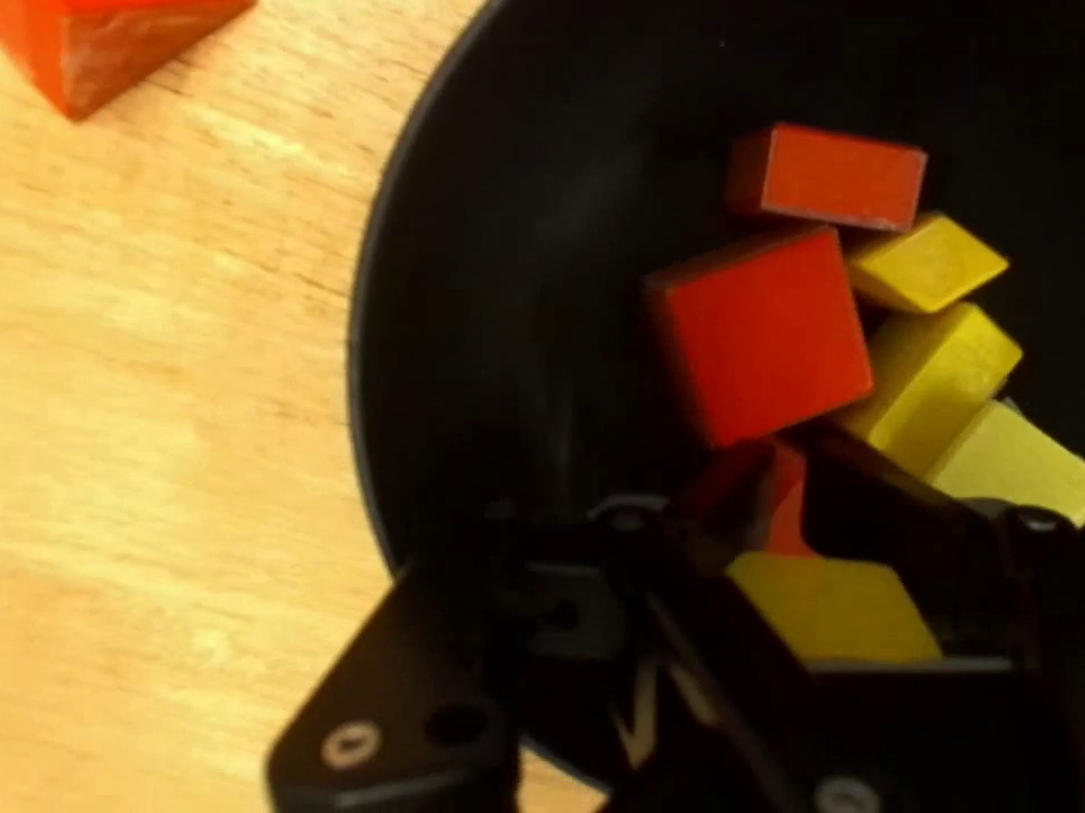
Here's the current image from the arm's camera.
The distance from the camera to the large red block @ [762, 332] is 16.0 cm.
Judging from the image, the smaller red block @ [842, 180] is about 3.8 cm long.
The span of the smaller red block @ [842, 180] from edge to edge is 1.7 cm.
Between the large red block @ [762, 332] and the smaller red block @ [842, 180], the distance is 3.3 cm.
